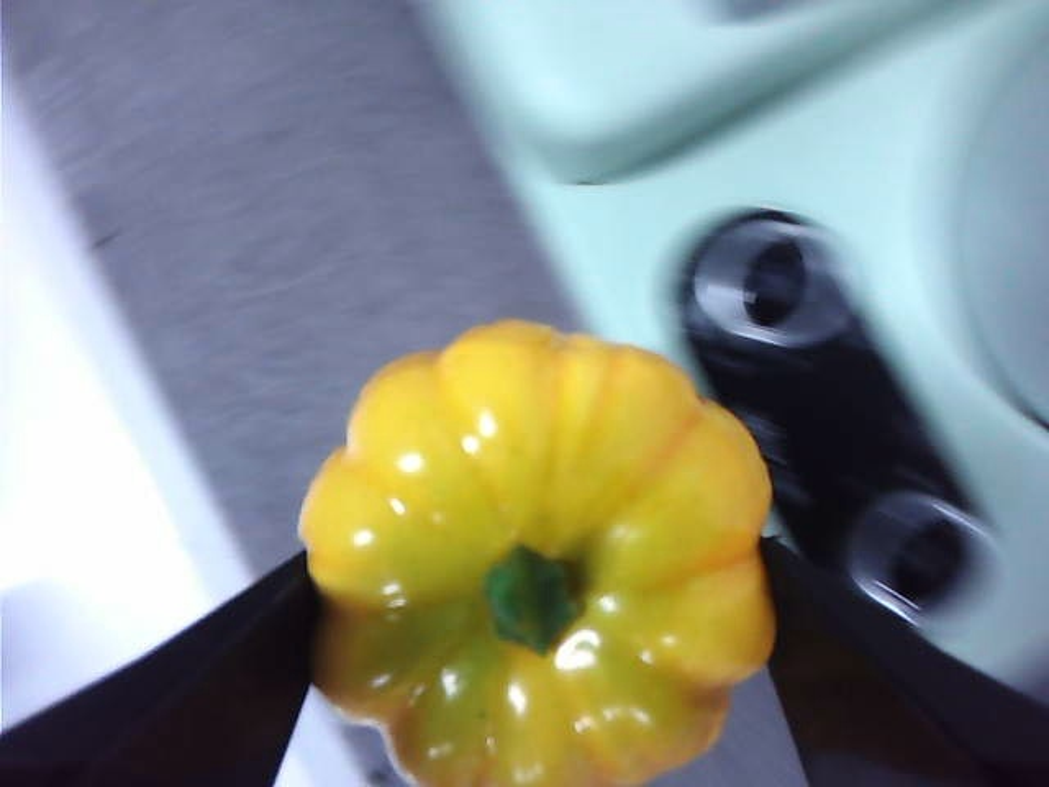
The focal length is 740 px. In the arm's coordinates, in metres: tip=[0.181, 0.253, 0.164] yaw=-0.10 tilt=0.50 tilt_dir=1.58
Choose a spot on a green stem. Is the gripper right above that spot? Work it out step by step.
Green stem: at (528, 599)
Where the gripper would land: (543, 568)
Gap right in the picture ≈ -0.001 m
Gap up in the picture ≈ 0.000 m
Picture right, in the arm's axes = (cos(yaw), sin(yaw)) = (cos(-0.10), sin(-0.10)) = (0.995, -0.100)
Picture up, in the arm's axes = (-sin(yaw), cos(yaw)) = (0.100, 0.995)
Move = gap right × picture right + gap up × picture up = -0.001 × (0.995, -0.100) + 0.000 × (0.100, 0.995) = (-0.001, 0.000) m
Target = tip + move = (0.181, 0.253) + (-0.001, 0.000) = (0.180, 0.253) m
Distance to move = √((-0.001)² + 0.000²) = 0.001 m
Lined up (within 0.02 m)? 0.001 < 0.02, so yes
